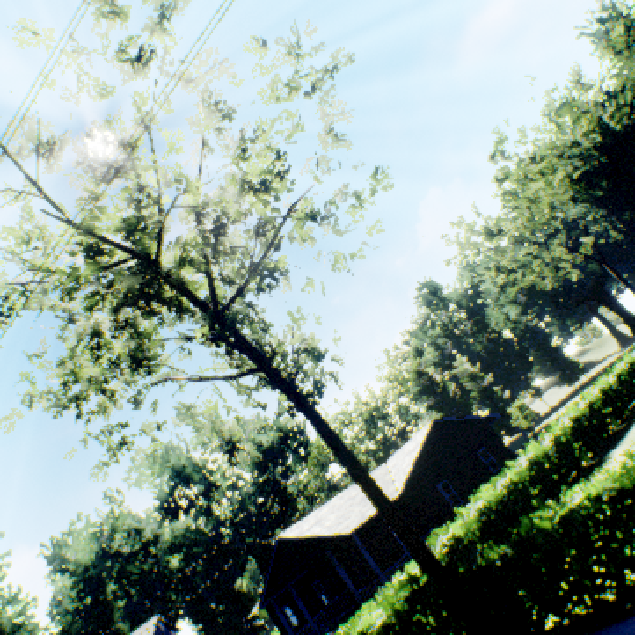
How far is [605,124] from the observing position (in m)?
40.6

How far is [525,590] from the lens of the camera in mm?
14126

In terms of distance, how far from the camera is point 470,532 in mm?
23209

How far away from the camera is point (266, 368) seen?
826 inches

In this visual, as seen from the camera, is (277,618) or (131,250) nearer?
(131,250)

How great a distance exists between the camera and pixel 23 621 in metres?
70.5

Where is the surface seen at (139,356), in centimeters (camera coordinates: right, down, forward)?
(-741, 149, 2333)

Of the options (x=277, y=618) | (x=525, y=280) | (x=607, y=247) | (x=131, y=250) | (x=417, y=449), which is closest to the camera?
(x=131, y=250)

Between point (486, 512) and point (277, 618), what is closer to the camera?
point (486, 512)

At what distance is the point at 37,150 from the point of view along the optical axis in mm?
16600

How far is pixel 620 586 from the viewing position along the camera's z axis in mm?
11648

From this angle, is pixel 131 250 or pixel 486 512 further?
pixel 486 512

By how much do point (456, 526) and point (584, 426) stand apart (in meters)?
13.4

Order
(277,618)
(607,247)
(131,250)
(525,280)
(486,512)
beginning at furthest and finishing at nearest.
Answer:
(607,247)
(525,280)
(277,618)
(486,512)
(131,250)

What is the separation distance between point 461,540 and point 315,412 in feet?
24.5

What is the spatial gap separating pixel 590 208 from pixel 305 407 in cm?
3344

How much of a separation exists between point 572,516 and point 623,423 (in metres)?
24.8

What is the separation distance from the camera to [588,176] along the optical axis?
45615mm

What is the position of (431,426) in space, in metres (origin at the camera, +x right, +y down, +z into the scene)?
(7.15, 6.67, 36.53)

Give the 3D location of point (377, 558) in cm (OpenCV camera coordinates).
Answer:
(357, 1449, 3591)

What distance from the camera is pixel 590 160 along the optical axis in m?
44.8

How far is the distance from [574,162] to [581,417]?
22.5 metres

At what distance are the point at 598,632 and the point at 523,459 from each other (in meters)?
16.3
